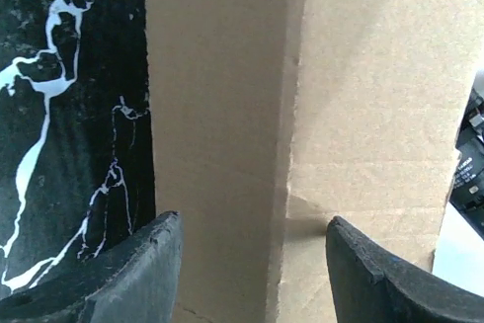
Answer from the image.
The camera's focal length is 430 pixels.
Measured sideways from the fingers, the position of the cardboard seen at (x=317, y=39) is 2 cm to the right.
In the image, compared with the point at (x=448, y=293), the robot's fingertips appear higher.
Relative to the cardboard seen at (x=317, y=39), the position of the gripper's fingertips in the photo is lower.
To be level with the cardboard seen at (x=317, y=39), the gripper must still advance 3 cm.
